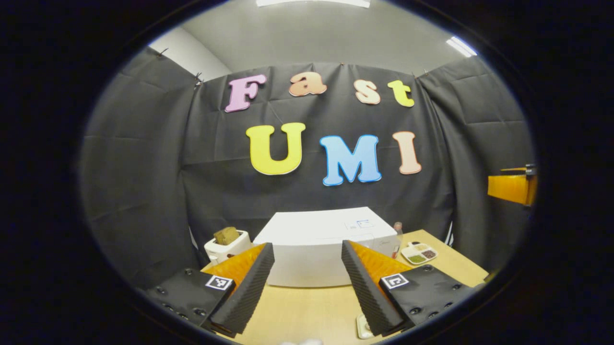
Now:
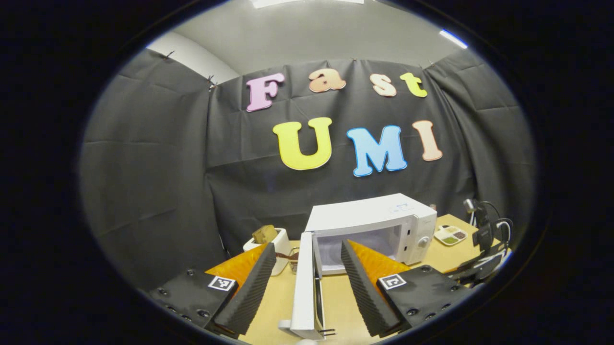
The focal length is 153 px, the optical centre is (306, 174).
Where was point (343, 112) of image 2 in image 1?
[320, 118]
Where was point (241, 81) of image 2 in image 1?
[225, 80]
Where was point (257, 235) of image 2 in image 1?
[218, 236]
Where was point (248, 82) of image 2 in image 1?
[231, 82]
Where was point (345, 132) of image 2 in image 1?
[318, 140]
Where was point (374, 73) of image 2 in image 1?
[360, 79]
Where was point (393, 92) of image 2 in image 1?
[377, 100]
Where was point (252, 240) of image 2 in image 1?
[213, 240]
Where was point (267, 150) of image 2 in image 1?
[239, 152]
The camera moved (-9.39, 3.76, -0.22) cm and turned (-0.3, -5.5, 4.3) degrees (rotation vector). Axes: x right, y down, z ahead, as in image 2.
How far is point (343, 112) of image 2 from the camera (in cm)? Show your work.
In image 1: (320, 118)
Lens distortion: too large to triangulate
Depth by eye ≈ 85.6 cm
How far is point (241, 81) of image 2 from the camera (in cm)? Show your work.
In image 1: (225, 80)
Lens distortion: too large to triangulate
Depth by eye ≈ 93.9 cm
